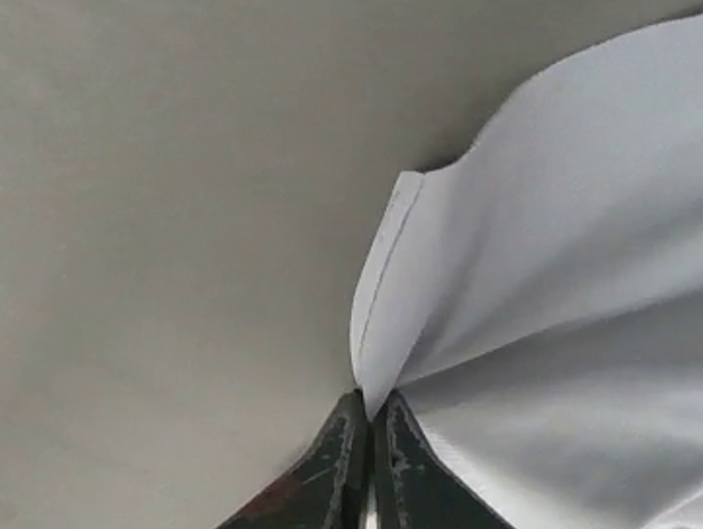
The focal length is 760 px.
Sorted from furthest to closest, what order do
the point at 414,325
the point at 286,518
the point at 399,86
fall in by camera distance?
the point at 414,325
the point at 399,86
the point at 286,518

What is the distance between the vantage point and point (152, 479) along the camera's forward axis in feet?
0.575

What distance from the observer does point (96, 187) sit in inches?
5.07

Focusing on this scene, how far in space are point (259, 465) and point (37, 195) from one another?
7.6 cm

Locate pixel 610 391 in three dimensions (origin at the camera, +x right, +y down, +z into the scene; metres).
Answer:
(0.049, 0.024, 0.141)

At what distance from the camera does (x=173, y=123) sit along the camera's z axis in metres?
0.121

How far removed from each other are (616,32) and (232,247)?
0.233 ft

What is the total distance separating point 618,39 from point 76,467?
0.472ft

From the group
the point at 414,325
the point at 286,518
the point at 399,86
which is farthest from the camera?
the point at 414,325

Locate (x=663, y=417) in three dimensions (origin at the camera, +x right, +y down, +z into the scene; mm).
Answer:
(60, 29, 142)

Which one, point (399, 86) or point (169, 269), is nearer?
point (399, 86)

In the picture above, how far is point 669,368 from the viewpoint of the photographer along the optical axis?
0.137 m

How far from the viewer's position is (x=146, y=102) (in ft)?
0.390

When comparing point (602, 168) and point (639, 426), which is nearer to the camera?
point (602, 168)

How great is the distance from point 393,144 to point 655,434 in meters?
0.078

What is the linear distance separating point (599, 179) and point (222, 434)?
3.73 inches

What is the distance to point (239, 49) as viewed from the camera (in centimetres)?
11.3

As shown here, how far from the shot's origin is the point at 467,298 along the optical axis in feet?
0.446

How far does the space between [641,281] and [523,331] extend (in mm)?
23

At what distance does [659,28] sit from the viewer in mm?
108

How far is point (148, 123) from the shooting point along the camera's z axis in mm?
121

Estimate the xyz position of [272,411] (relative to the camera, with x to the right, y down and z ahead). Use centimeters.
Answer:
(-1.6, 3.1, 15.9)

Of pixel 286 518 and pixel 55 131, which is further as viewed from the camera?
pixel 55 131
